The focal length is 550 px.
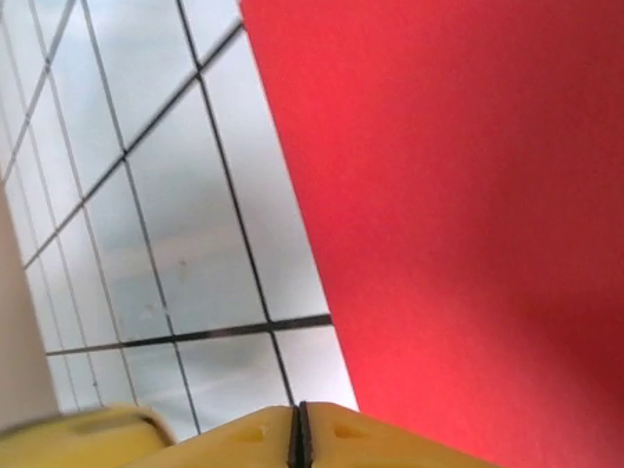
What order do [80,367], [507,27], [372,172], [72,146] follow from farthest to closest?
1. [80,367]
2. [72,146]
3. [372,172]
4. [507,27]

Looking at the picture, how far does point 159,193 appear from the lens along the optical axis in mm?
259

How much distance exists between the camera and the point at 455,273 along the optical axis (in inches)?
4.96

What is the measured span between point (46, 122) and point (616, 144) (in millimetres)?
409

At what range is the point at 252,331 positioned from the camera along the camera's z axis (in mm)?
214

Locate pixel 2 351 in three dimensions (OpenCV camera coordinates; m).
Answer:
(-0.362, 0.137, 0.620)

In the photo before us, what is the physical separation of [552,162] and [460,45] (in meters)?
0.03

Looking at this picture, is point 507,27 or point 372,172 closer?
point 507,27

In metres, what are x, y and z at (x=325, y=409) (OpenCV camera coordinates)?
(0.002, 0.027, 0.085)

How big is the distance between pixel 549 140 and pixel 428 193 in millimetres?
31

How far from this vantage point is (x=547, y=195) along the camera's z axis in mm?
105

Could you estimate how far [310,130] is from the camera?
0.16m

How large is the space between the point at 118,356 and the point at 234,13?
0.890ft

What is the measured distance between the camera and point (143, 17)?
9.29 inches

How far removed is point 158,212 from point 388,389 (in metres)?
0.16

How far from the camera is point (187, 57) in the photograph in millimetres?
211

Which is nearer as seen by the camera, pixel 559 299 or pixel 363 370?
pixel 559 299

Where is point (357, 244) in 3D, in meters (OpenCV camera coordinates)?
(0.012, 0.003, 0.150)

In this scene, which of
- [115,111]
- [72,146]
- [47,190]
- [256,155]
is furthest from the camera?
[47,190]

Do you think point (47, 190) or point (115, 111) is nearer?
point (115, 111)

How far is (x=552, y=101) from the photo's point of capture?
10.1 cm

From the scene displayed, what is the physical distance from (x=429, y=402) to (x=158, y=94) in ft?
0.57

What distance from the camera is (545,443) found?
11.6 centimetres
